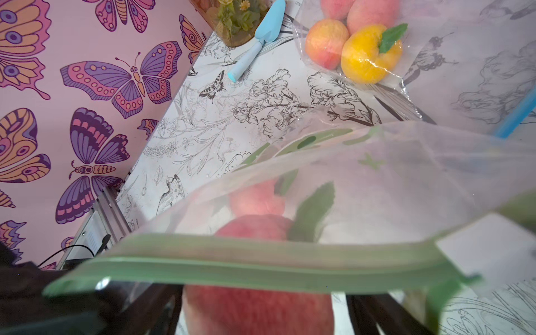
Which way should the camera pan to bring the yellow fruit at column 367, row 65 to the middle of the frame: right or left? Format: JSON Answer: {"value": "right"}
Swiping the yellow fruit at column 367, row 65 toward the gripper: right or left, from the camera's view? Format: JSON Answer: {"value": "left"}
